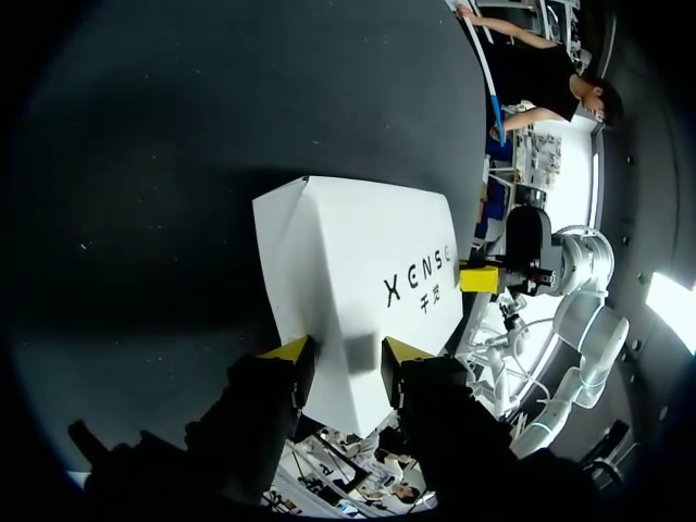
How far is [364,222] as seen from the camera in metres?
0.106

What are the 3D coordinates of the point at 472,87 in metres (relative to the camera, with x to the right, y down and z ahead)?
(0.285, -0.392, 0.371)

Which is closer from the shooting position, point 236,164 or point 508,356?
point 236,164

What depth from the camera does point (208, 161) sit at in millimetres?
92

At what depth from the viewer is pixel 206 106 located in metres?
0.079

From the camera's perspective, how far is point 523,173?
3095mm

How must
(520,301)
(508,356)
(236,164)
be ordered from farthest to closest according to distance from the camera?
(520,301) → (508,356) → (236,164)

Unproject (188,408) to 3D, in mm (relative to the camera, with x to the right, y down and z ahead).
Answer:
(-113, 107, 104)

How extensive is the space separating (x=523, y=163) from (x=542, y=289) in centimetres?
438.9

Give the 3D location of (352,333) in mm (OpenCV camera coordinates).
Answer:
(1, 34, 97)

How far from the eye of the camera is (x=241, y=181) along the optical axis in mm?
109

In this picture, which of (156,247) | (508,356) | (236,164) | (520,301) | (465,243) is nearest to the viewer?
(156,247)

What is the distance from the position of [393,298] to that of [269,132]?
11.6cm

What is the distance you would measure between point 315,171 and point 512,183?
14.624ft

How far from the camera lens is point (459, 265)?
0.240 m

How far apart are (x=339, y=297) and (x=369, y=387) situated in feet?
0.174

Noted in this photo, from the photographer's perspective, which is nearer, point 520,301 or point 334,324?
point 334,324

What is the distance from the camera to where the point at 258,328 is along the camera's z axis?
14.1 centimetres

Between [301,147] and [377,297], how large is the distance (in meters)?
0.101

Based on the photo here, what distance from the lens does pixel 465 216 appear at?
0.467 m

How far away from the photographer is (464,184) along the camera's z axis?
0.408 meters

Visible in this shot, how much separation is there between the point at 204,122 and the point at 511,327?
1.571m

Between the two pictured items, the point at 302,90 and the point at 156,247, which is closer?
the point at 156,247
